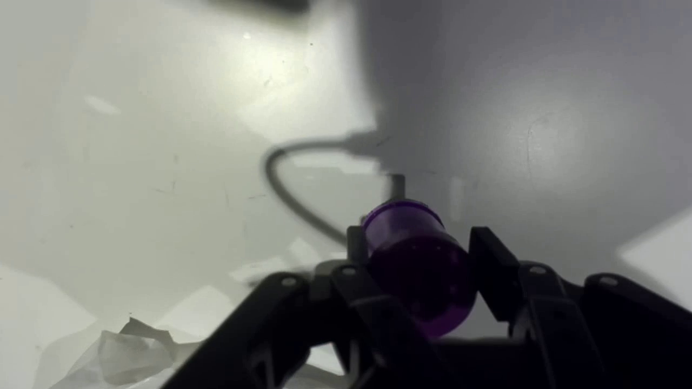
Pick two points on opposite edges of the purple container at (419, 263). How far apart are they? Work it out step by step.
True span ≈ 6.3 cm
Edges: (376, 208), (462, 321)
Apparent span = √((462 - 376)² + (321 - 208)²) = 142 px
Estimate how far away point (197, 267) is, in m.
0.254
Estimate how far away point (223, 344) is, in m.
0.092
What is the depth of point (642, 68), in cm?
21.5
